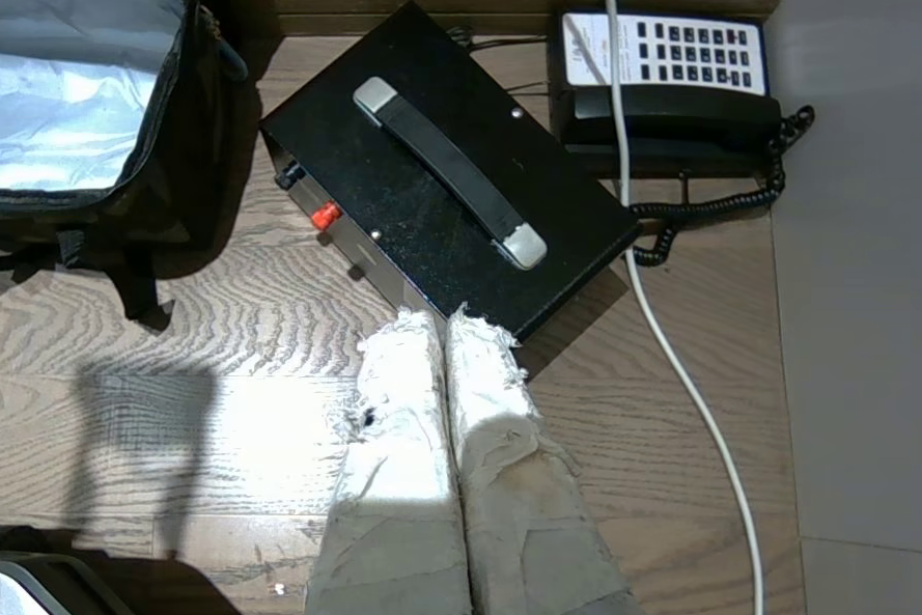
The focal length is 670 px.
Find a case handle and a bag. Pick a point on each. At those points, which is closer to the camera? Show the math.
Case handle: at (386, 107), depth ≈ 53.1 cm
Bag: at (12, 117), depth ≈ 69.6 cm
Depths: 53.1 < 69.6
Closer to the camera: case handle
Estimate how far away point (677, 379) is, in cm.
65.1
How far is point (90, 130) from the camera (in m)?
0.696
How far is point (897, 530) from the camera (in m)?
0.531
